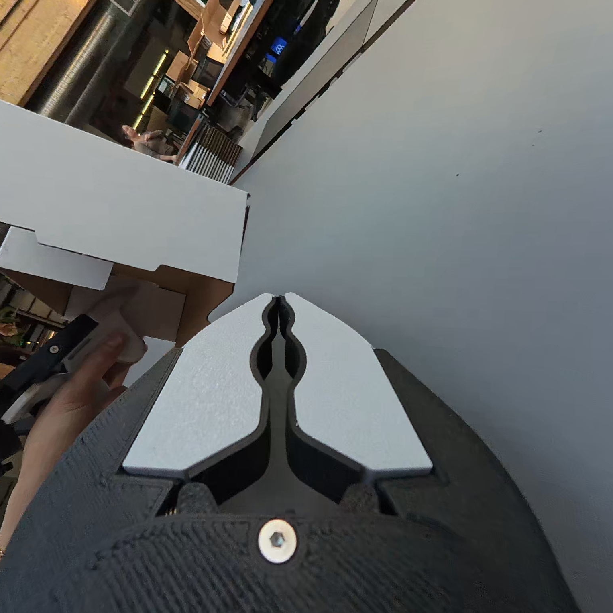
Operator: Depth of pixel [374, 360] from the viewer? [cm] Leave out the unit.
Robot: 9.3
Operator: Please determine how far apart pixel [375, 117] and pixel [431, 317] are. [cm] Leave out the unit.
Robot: 19.3
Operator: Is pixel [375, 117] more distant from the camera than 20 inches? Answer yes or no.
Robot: No
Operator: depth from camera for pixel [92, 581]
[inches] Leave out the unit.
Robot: 1.6
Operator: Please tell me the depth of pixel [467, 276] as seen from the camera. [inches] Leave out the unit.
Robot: 5.4
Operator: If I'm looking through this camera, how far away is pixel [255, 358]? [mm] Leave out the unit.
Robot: 92
